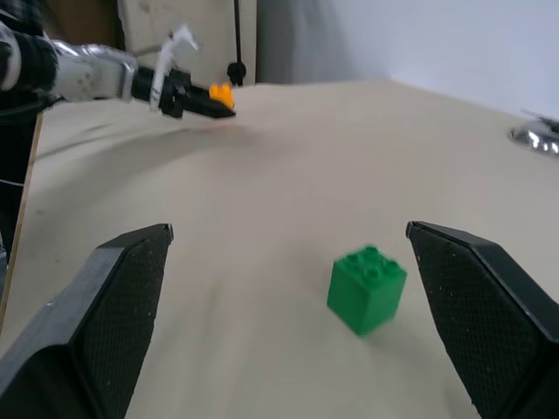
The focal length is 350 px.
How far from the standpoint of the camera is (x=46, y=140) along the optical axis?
0.469m

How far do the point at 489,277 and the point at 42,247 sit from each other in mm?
308

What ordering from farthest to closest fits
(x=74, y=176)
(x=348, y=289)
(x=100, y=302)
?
(x=74, y=176)
(x=348, y=289)
(x=100, y=302)

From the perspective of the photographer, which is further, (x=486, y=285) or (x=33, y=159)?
(x=33, y=159)

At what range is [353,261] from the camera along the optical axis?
202mm

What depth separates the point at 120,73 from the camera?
0.432m

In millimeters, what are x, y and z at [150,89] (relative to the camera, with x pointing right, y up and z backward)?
(-164, 157, -453)

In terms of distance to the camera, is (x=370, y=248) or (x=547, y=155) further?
(x=547, y=155)

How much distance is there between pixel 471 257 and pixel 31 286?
0.890 ft

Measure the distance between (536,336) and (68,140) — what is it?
1.779ft

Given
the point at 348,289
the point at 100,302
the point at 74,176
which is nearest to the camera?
the point at 100,302

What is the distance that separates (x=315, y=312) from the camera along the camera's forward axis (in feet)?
0.747

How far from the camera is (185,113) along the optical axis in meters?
0.581

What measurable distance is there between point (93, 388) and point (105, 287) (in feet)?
0.056

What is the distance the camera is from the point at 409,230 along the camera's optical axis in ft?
0.347

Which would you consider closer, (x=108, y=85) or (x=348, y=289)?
(x=348, y=289)

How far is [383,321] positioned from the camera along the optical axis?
0.214 metres

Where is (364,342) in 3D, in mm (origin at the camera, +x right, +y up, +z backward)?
(55, -82, -210)

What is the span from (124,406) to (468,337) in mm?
73

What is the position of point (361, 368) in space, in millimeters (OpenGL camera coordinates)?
(49, -91, -194)

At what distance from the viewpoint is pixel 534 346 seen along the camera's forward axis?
0.187 feet

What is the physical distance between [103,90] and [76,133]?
0.103 meters

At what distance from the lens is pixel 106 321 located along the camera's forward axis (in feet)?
0.205
